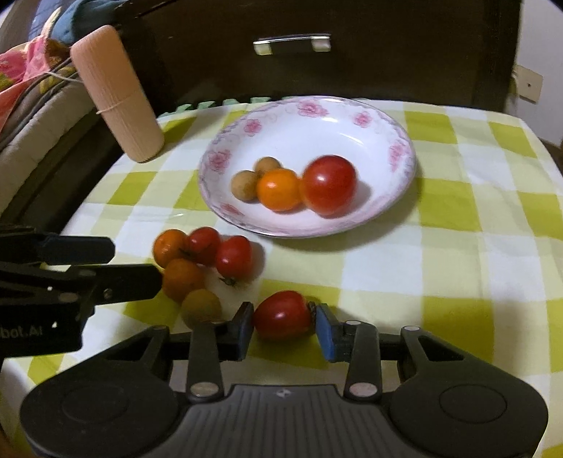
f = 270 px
- At what distance from the camera does point x=241, y=152 appear?
- 26.1 centimeters
- Can you tell how far point x=184, y=287 is from the camera?
- 17.4 centimeters
- So which is further, point x=275, y=215 or point x=266, y=21?
- point x=266, y=21
- Can you tell how far point x=301, y=26 is from the camera?
- 25.5 centimeters
- What's the distance from my viewpoint to point x=495, y=158?
- 20.9 centimeters
- Estimate the distance between the camera and point x=468, y=61.
- 21.1 centimeters
